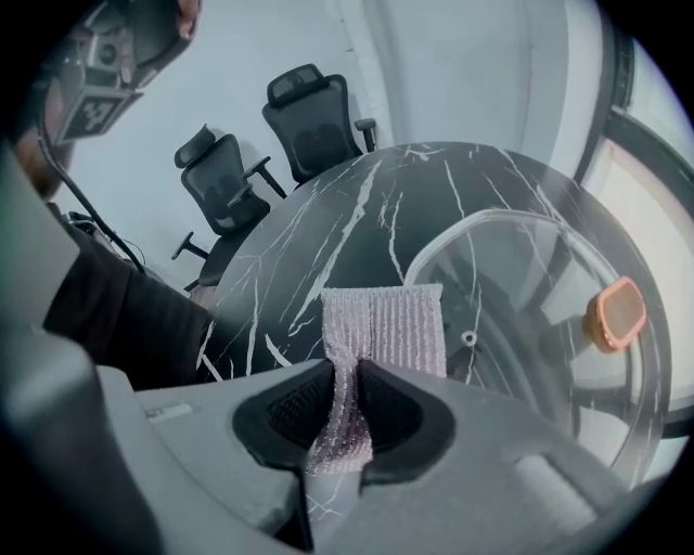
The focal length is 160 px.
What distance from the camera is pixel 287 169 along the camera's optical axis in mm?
960

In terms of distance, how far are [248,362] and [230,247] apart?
41.51 inches

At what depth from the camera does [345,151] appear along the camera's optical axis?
2.872 feet

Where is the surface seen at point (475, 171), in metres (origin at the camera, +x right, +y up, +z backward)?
(0.228, 0.193, -0.218)

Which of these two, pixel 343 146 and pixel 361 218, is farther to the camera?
pixel 343 146

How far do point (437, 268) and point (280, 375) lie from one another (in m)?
0.156

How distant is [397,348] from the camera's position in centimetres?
11.2

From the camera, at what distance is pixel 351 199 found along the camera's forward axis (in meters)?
0.257

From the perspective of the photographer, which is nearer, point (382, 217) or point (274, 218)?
point (382, 217)

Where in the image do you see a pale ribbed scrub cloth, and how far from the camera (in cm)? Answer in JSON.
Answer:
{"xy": [385, 324], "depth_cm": 11.8}

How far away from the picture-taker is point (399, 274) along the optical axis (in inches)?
6.21

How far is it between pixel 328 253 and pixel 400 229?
0.313 feet

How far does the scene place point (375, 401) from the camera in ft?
0.263

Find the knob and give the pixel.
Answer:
(616, 313)

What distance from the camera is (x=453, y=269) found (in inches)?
5.60

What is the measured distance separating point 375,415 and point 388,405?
0.063 ft

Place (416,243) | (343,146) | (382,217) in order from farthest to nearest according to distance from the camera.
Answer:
(343,146), (382,217), (416,243)

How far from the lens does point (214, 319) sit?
0.209 m

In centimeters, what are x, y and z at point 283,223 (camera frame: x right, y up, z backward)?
(-12.1, 10.1, -28.2)
